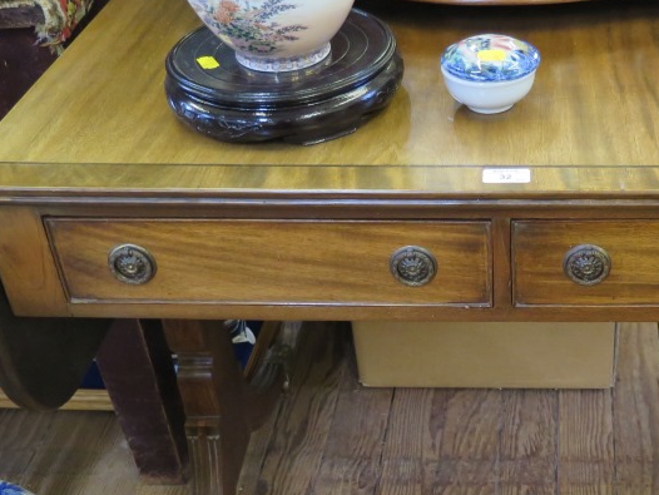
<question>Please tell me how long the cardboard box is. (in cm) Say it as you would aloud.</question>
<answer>Thirty-four centimetres.</answer>
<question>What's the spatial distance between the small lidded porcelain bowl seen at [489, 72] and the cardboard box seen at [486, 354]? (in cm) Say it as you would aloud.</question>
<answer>Seventy-eight centimetres.</answer>
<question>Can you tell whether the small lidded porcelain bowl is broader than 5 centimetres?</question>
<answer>Yes.</answer>
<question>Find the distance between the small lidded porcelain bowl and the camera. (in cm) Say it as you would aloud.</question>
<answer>One hundred forty-four centimetres.</answer>
